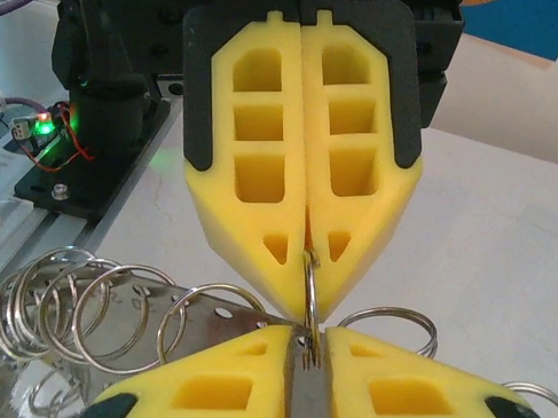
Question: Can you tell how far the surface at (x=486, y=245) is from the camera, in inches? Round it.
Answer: 18

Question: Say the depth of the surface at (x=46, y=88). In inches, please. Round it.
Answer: 19

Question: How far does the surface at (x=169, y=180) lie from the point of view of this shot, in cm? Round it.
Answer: 42

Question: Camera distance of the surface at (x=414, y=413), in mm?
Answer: 72

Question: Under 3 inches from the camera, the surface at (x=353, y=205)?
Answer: no

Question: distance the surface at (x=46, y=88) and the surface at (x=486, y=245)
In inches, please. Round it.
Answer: 20

